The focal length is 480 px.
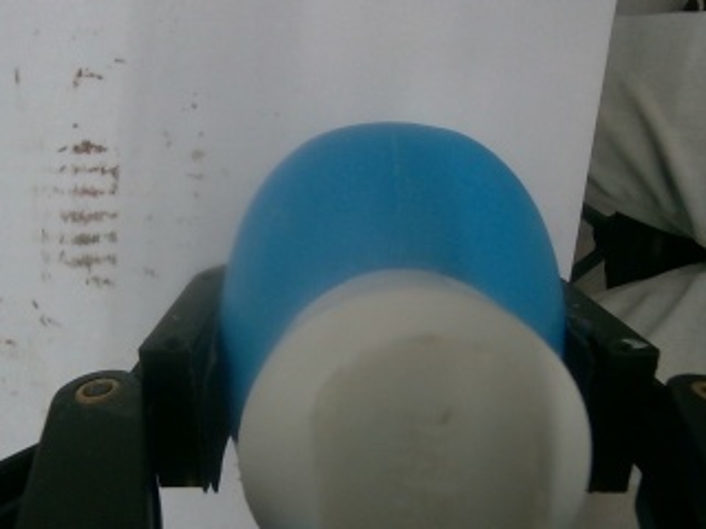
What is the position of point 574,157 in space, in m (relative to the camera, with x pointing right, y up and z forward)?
(0.103, 0.050, 0.228)

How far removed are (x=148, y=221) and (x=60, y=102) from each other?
0.232ft

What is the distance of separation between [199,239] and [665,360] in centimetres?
36.8

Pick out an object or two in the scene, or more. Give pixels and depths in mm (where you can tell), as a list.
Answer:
- white sheet (25, 109): 223 mm
- bottle (387, 232)

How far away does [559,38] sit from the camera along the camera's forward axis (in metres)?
0.219

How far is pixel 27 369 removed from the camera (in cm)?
24.2

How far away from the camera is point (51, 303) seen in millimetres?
237

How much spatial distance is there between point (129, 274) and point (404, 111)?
6.17 inches

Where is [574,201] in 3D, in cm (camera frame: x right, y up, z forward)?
(10.4, 3.0, 23.1)

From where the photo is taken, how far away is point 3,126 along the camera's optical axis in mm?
224

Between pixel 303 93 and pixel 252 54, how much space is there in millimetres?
30

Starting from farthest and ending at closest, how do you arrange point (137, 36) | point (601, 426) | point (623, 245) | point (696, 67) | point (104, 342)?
point (623, 245)
point (696, 67)
point (104, 342)
point (137, 36)
point (601, 426)

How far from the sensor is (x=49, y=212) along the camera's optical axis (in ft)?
0.756

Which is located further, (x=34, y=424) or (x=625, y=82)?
(x=625, y=82)

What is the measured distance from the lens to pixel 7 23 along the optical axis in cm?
21.7

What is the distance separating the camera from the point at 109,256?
0.766 ft

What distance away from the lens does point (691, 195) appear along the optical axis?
368mm

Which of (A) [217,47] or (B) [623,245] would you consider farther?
(B) [623,245]
